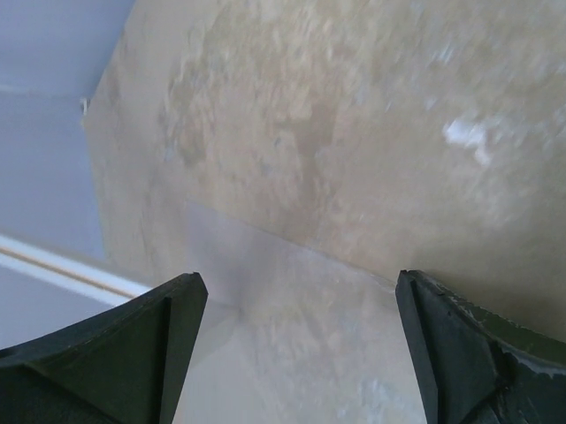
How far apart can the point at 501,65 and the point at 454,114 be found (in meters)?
0.02

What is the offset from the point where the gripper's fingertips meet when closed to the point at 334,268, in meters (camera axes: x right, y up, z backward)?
(0.017, -0.001, -0.033)

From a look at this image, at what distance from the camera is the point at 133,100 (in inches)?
14.97

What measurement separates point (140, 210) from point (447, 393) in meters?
0.35

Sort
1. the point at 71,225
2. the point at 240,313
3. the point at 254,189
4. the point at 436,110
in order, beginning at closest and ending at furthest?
the point at 436,110, the point at 254,189, the point at 240,313, the point at 71,225

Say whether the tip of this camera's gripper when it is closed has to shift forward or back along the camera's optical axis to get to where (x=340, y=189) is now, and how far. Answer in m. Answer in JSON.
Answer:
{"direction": "forward", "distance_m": 0.025}

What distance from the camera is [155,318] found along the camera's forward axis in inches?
4.26

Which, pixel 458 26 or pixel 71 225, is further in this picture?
pixel 71 225

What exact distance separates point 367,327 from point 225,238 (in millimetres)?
125

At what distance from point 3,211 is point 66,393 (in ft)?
1.70

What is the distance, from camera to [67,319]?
0.49 meters

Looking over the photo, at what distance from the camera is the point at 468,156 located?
124mm

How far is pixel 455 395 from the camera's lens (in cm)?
9.3

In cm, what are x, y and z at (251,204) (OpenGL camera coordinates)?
(-1.8, 0.4, -23.4)

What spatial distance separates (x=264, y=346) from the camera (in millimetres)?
234

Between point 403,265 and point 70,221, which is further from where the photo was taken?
point 70,221

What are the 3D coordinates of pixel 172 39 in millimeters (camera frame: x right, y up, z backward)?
(-84, 133, -302)

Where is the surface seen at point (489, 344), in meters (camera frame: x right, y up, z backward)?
(0.043, -0.028, -0.074)

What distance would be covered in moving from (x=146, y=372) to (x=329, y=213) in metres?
0.10

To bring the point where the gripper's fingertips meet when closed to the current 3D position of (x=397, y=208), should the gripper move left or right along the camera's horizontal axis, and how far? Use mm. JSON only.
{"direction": "right", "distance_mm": 38}

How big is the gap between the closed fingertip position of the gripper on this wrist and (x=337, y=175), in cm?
5.4

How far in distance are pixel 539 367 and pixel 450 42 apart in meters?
0.11

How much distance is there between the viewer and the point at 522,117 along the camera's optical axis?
0.11 meters

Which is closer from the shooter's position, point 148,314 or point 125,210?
point 148,314

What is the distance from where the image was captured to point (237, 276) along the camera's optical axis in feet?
0.83

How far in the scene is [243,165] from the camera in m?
0.24

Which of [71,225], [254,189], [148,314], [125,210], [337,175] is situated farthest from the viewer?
[71,225]
